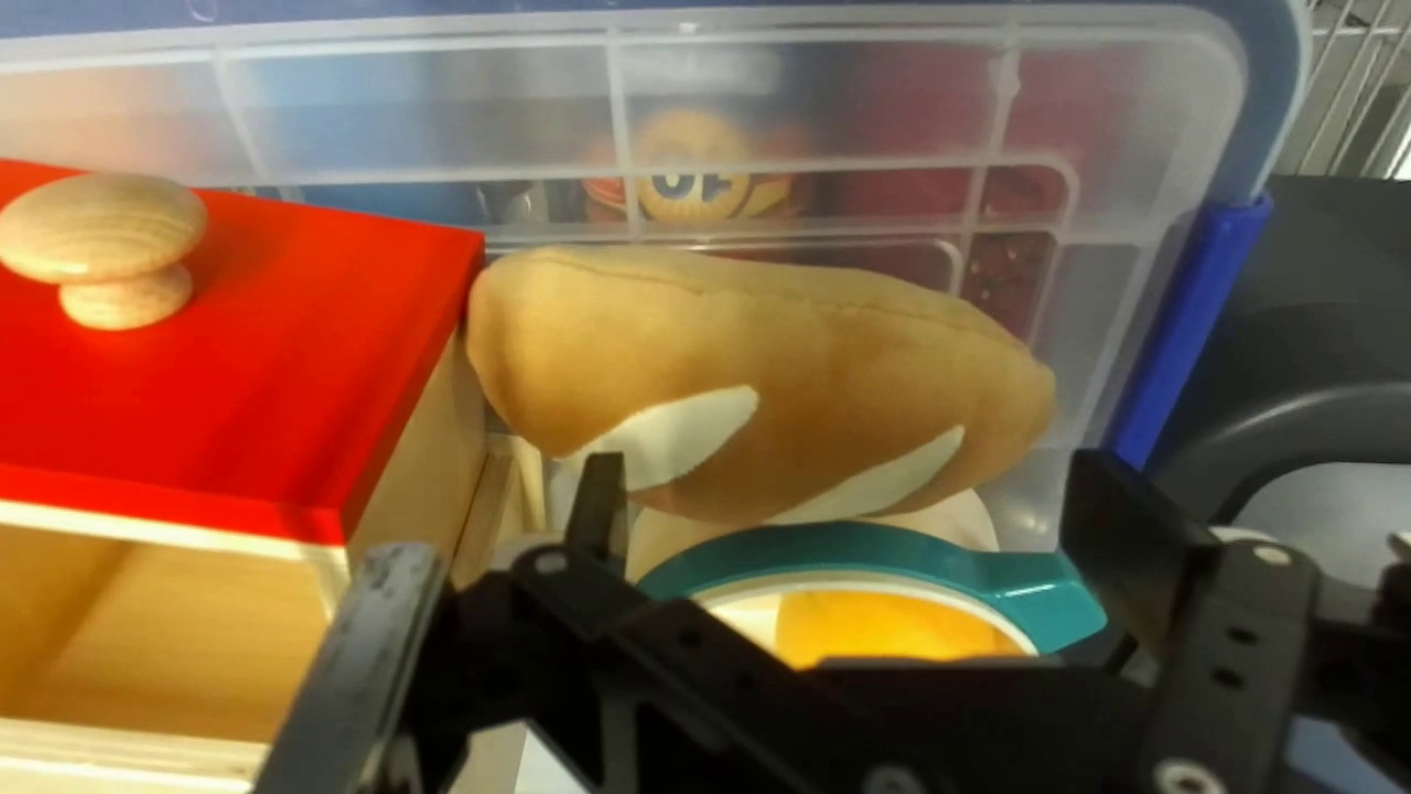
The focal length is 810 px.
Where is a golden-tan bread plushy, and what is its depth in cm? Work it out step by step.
Pixel: (806, 393)
Edge pixels: (742, 523), (771, 264)
Apparent size = sqrt((771 - 742)^2 + (523 - 264)^2) = 261 px
True size ≈ 5.7 cm
Distance from the camera = focal length * true size / apparent size = 810 * 5.7 / 261 = 17.7 cm
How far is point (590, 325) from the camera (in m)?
0.166
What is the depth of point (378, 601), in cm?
10.1
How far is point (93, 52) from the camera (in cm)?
18.0
